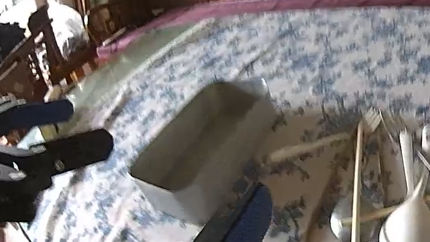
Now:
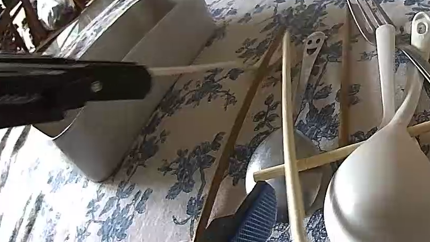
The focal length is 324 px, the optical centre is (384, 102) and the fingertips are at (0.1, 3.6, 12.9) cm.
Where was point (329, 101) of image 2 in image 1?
[374, 181]
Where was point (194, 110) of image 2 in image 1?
[277, 179]
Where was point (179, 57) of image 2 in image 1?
[255, 139]
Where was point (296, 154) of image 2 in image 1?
[361, 210]
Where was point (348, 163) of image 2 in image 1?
[392, 216]
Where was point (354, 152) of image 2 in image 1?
[396, 210]
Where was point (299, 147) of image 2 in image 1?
[363, 207]
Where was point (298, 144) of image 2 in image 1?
[363, 205]
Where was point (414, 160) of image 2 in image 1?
[427, 215]
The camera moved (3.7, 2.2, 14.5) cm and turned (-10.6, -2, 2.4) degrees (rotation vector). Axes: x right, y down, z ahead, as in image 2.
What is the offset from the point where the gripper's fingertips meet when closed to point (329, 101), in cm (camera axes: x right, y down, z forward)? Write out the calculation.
Match in image 1: (374, 181)
Lens distortion: small
Without the rotation = (374, 181) rotated by (10.6, 2, -2.4) degrees = (387, 120)
Disparity in x = 387 - 329 = 58 px
Pixels from centre = 387 - 384 = 3 px
Depth = (focal length · move right - pixels from centre · move ahead) / disparity = (324 · 3.7 - 3 · 14.5) / 58 = (1198.8 - 43.5) / 58 = 1155.3 / 58 = 19.9 cm
Right of the camera = (x - centre x) · depth / focal length = (329 - 384) · 19.9 / 324 = -3.4 cm
Down from the camera = (y - centre y) · depth / focal length = (101 - 102) · 19.9 / 324 = -0.1 cm
From the fingertips = (right, down, depth) - fingertips = (-3.4, -0.1, 19.9) - (0.1, 3.6, 12.9) = (-3.5, -3.7, 7.0) cm
Would the fingertips close on that exact spot? no
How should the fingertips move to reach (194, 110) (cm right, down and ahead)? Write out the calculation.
Match in image 1: (277, 179)
Lens distortion: too large to triangulate
Depth ≈ 21.4 cm
Right of the camera ≈ -14.4 cm
Down from the camera ≈ 0.6 cm
From the fingertips = (right, down, depth) - fingertips = (-14.4, 0.6, 21.4) - (0.1, 3.6, 12.9) = (-14.5, -3.0, 8.5) cm
Would the fingertips close on that exact spot? no
